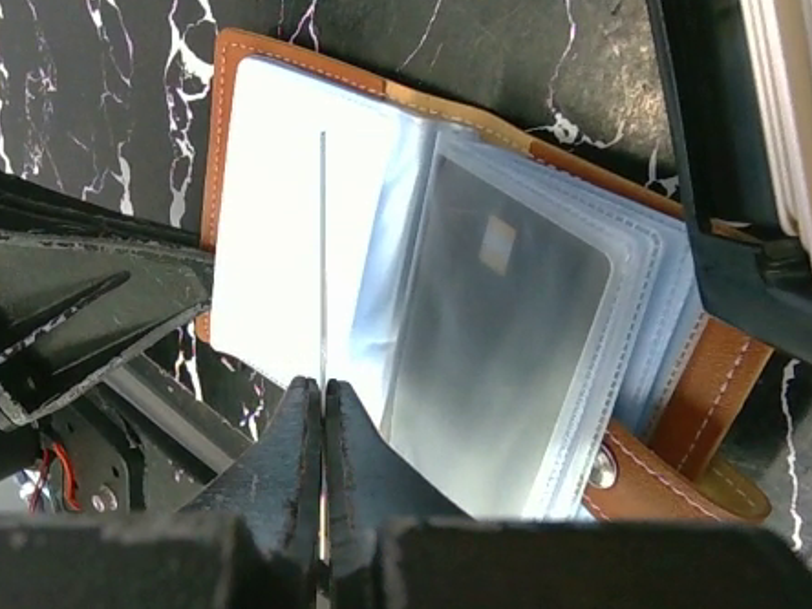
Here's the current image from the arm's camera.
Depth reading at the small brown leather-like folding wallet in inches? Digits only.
4.7
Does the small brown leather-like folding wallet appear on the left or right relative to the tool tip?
right
